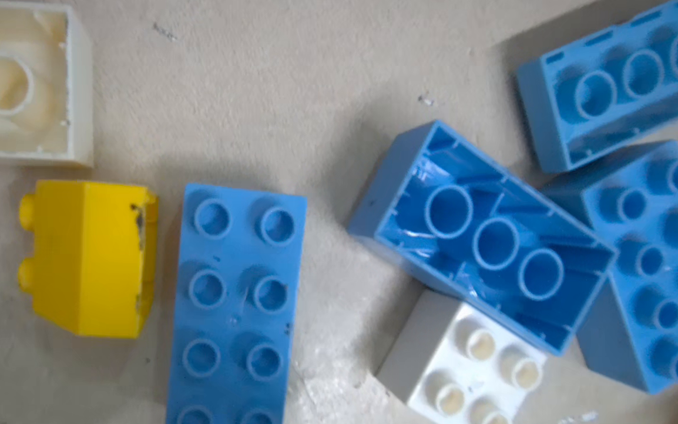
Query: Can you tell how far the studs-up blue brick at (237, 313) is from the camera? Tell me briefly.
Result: Looks like 3.8 inches.
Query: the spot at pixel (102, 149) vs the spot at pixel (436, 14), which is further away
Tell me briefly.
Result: The spot at pixel (436, 14).
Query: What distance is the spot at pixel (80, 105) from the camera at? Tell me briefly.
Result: About 3.4 inches.
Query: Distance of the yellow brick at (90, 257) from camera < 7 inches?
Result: yes
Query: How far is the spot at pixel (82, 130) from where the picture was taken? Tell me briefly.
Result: About 3.4 inches from the camera.
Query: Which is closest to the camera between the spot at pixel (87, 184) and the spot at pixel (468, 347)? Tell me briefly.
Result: The spot at pixel (87, 184), I think.
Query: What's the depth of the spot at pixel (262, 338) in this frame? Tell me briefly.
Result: 3.9 inches.
